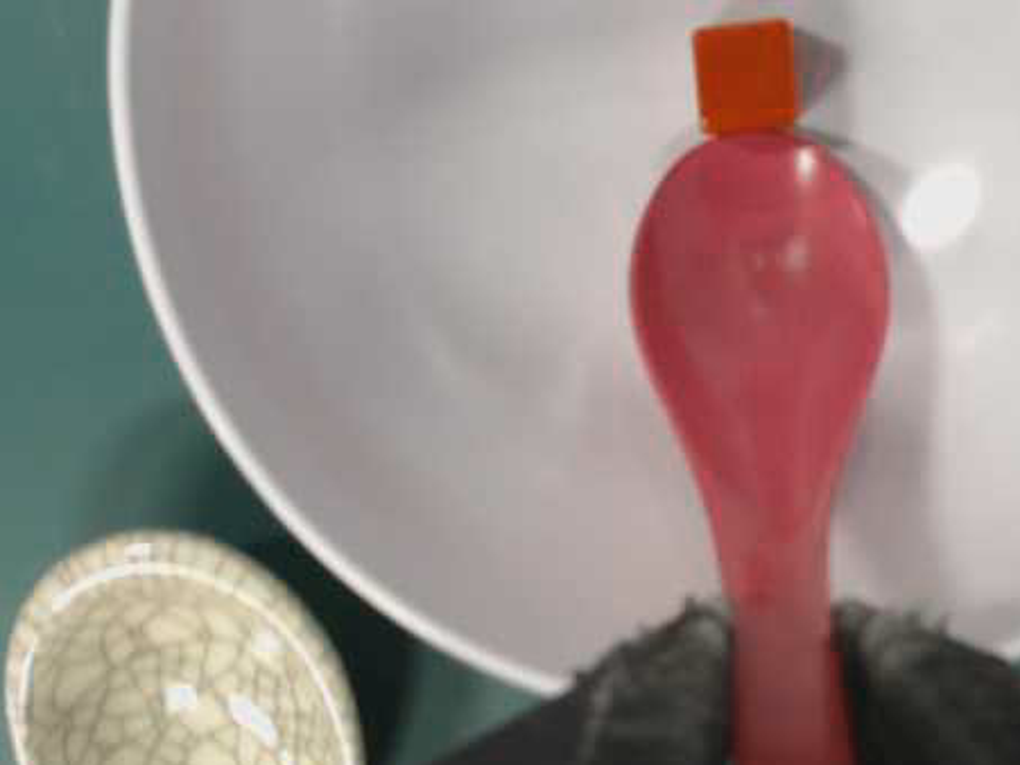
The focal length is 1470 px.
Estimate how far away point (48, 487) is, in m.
0.27
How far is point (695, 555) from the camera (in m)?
0.22
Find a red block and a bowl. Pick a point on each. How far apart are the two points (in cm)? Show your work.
Red block: pixel (747, 73), depth ≈ 21.9 cm
Bowl: pixel (372, 338), depth ≈ 21.7 cm
Offset across the image ≈ 6.8 cm
Depth offset = 21.9 - 21.7 = 0.2 cm
Straight-line distance = sqrt(offset across the image^2 + depth offset^2) = sqrt(6.8^2 + 0.2^2) = 6.8 cm
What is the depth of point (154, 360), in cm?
26.2
